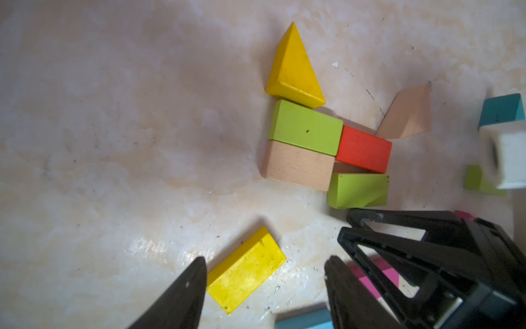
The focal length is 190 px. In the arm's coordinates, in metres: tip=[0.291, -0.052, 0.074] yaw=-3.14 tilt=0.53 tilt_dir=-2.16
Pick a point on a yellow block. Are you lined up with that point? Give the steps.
Yellow block: at (247, 267)
Where the gripper would land: (242, 223)
Offset right in the picture ≈ 0.001 m
Offset up in the picture ≈ -0.029 m
Picture right, in the arm's axes = (cos(yaw), sin(yaw)) = (cos(-3.14), sin(-3.14)) = (-1.000, -0.002)
Picture up, in the arm's axes = (-sin(yaw), cos(yaw)) = (0.002, -1.000)
Move = offset right × picture right + offset up × picture up = 0.001 × (-1.000, -0.002) + (-0.029) × (0.002, -1.000) = (-0.001, 0.029) m
Goal = tip + move = (0.291, -0.052) + (-0.001, 0.029) = (0.290, -0.023) m
Length of the move = √((-0.001)² + 0.029²) = 0.029 m
Lined up (within 0.02 m)? 0.029 ≥ 0.02, so no
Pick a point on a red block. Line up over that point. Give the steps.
Red block: at (364, 151)
Where the gripper would land: (242, 223)
Offset right in the picture ≈ 0.109 m
Offset up in the picture ≈ 0.057 m
Picture right, in the arm's axes = (cos(yaw), sin(yaw)) = (cos(-3.14), sin(-3.14)) = (-1.000, -0.002)
Picture up, in the arm's axes = (-sin(yaw), cos(yaw)) = (0.002, -1.000)
Move = offset right × picture right + offset up × picture up = 0.109 × (-1.000, -0.002) + 0.057 × (0.002, -1.000) = (-0.109, -0.057) m
Goal = tip + move = (0.291, -0.052) + (-0.109, -0.057) = (0.182, -0.109) m
Length of the move = √((-0.109)² + (-0.057)²) = 0.123 m
Lined up to begin with (within 0.02 m)? 0.123 ≥ 0.02, so no
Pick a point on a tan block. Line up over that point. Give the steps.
Tan block: at (294, 165)
Where the gripper would land: (242, 223)
Offset right in the picture ≈ 0.040 m
Offset up in the picture ≈ 0.046 m
Picture right, in the arm's axes = (cos(yaw), sin(yaw)) = (cos(-3.14), sin(-3.14)) = (-1.000, -0.002)
Picture up, in the arm's axes = (-sin(yaw), cos(yaw)) = (0.002, -1.000)
Move = offset right × picture right + offset up × picture up = 0.040 × (-1.000, -0.002) + 0.046 × (0.002, -1.000) = (-0.040, -0.046) m
Goal = tip + move = (0.291, -0.052) + (-0.040, -0.046) = (0.251, -0.098) m
Length of the move = √((-0.040)² + (-0.046)²) = 0.061 m
Lined up to begin with (within 0.02 m)? 0.061 ≥ 0.02, so no
